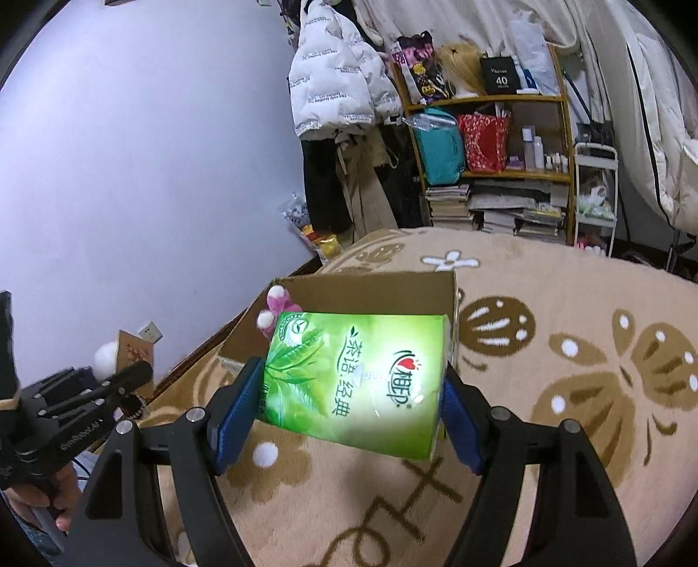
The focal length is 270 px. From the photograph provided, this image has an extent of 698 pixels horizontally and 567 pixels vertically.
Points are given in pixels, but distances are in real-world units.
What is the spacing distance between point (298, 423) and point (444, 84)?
1271 millimetres

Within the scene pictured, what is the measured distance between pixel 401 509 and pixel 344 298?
260 mm

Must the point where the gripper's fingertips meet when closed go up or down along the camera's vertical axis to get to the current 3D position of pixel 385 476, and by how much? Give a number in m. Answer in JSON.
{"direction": "down", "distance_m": 0.150}

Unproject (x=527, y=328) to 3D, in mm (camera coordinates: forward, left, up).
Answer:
(303, -242, -53)

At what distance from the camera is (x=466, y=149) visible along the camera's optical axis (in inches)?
36.75

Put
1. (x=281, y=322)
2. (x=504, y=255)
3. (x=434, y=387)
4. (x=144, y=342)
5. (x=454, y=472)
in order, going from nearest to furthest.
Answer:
(x=434, y=387), (x=281, y=322), (x=144, y=342), (x=454, y=472), (x=504, y=255)

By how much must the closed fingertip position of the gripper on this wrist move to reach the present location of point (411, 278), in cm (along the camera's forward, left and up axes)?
(16.5, -7.0, 4.9)

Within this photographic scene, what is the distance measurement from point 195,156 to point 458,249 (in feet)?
3.63

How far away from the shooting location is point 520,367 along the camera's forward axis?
0.27 m

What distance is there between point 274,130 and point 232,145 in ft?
0.80

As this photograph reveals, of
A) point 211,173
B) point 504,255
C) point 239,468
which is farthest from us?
point 211,173

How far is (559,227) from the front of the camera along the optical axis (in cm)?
87.8

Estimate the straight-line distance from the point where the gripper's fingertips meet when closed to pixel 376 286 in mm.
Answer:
197

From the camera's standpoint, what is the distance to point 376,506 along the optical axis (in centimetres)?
19.5

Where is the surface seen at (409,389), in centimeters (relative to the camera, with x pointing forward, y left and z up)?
(8.3, -2.0, -3.3)

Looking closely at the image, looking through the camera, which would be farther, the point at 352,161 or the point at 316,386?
the point at 352,161

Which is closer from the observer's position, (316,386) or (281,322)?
(316,386)

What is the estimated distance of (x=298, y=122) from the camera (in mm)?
813

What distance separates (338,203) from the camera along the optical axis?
118.2cm

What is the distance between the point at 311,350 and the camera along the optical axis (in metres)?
0.10

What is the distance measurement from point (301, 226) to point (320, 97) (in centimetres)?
63.3

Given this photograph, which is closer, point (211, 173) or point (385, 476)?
point (385, 476)

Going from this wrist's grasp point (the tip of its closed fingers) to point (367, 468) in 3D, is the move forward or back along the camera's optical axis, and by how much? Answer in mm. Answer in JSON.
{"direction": "forward", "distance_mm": 104}

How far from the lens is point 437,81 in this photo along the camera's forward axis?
836 millimetres

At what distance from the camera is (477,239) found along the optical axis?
0.53 m

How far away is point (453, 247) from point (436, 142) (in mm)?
658

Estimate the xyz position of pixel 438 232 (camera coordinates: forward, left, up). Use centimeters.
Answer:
(60.7, -21.5, 13.6)
